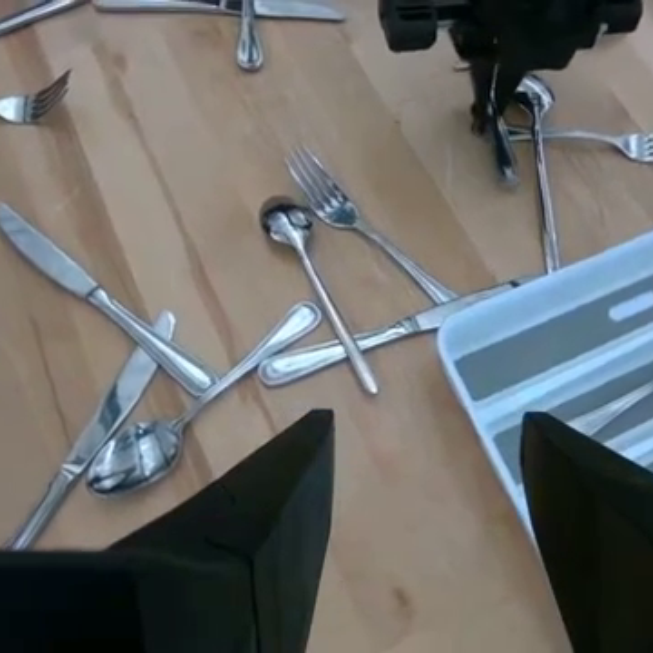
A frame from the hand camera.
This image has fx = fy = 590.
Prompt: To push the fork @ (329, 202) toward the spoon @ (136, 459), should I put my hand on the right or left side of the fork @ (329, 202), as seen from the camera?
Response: Right

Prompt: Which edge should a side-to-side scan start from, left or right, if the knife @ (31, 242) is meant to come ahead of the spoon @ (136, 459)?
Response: Left

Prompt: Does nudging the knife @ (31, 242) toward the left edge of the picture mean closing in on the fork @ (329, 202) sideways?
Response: No

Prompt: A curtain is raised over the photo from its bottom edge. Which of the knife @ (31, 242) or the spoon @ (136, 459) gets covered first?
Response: The spoon

